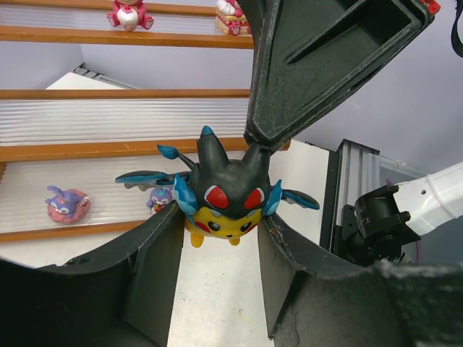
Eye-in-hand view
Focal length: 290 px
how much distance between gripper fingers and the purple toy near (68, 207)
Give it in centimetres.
Around 37.3 cm.
